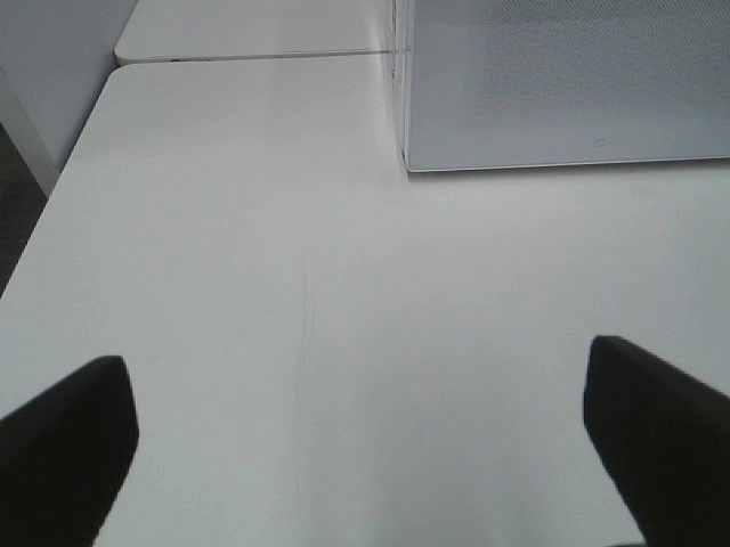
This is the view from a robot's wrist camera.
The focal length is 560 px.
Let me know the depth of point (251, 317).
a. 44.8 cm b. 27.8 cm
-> a. 44.8 cm
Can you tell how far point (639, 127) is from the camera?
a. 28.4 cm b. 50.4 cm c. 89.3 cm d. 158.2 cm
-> b. 50.4 cm
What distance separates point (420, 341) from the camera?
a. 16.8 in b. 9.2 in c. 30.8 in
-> a. 16.8 in
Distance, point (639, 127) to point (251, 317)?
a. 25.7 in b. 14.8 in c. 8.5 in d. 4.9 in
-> b. 14.8 in
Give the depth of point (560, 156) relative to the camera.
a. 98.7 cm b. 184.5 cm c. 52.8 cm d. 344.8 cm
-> c. 52.8 cm
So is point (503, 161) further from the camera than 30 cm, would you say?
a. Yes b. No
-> a. Yes
